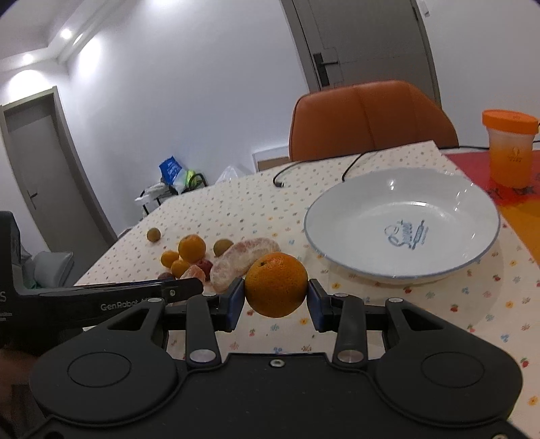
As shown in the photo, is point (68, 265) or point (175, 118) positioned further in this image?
point (175, 118)

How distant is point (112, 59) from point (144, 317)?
8.580 ft

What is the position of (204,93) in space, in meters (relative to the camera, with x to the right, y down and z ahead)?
(-0.546, -0.976, 1.657)

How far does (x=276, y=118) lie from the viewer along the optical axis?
1.660m

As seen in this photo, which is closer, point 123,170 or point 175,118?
point 175,118

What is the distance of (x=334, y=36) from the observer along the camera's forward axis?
1262 mm

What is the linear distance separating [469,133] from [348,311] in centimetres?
149.6

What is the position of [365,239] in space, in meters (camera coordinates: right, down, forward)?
(0.095, 0.018, 0.259)

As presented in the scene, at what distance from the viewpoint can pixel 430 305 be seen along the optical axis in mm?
167

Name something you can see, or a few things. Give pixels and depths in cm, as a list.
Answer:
- orange (275, 284): 12.6 cm
- white plate (401, 267): 20.8 cm

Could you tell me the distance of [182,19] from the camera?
53.08 inches

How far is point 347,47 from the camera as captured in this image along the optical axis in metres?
1.287

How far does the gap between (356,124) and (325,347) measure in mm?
610

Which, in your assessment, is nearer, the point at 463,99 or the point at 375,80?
the point at 463,99

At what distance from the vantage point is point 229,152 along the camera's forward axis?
186.8cm

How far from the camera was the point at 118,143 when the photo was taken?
6.723 feet

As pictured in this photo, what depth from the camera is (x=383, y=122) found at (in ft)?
2.019

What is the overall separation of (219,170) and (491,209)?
195.4 cm
